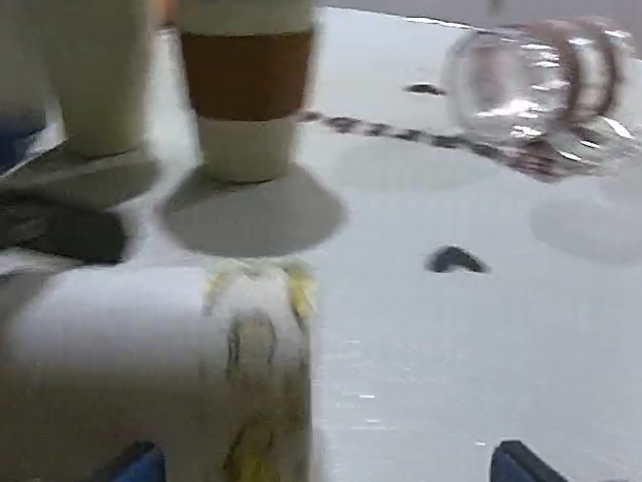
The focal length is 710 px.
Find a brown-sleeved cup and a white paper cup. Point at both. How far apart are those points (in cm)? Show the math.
Brown-sleeved cup: at (243, 21), depth ≈ 31.4 cm
White paper cup: at (60, 371), depth ≈ 15.7 cm
Difference across the image ≈ 14.4 cm
Depth difference = 31.4 - 15.7 = 15.7 cm
Distance = √(difference across the image² + depth difference²) = √(14.4² + 15.7²) = 21.3 cm
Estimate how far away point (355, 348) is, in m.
0.258
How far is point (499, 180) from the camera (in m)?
0.390
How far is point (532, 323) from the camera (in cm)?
27.5
